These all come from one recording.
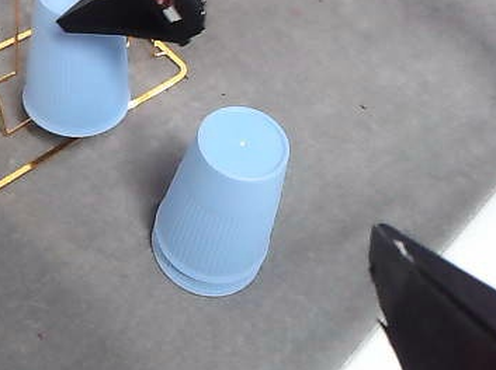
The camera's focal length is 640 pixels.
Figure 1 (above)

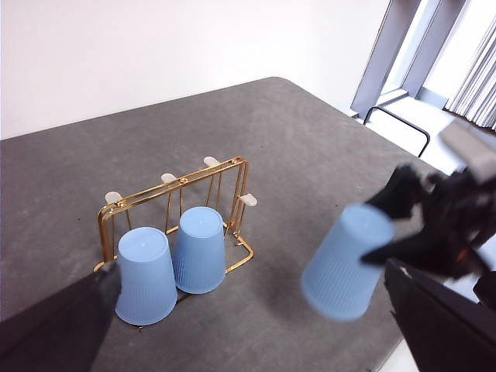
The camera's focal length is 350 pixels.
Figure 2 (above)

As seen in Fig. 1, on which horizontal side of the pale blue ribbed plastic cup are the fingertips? right
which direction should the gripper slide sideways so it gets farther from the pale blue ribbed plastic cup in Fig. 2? left
